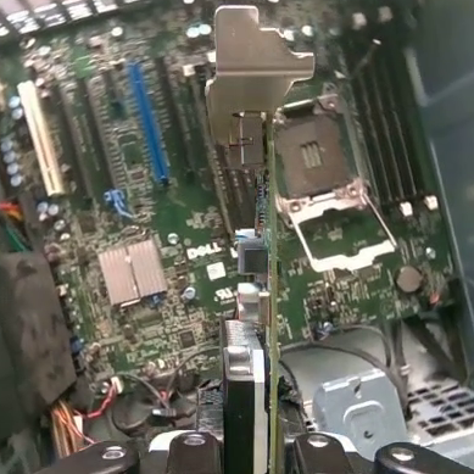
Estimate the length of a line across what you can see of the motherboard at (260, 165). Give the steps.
Actual size ≈ 30.9 cm
Edges: (30, 222), (419, 126)
Apparent size = √((419 − 30)² + (222 − 126)²) = 401 px
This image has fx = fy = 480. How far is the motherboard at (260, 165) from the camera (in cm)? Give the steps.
Distance from the camera = focal length × actual size / apparent size = 480 × 30.9 / 401 = 37.0 cm
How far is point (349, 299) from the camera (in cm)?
38.1
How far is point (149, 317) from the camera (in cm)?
37.7
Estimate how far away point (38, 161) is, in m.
0.371
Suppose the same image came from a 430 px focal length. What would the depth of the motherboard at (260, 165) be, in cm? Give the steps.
Distance from the camera = focal length × actual size / apparent size = 430 × 30.9 / 401 = 33.1 cm
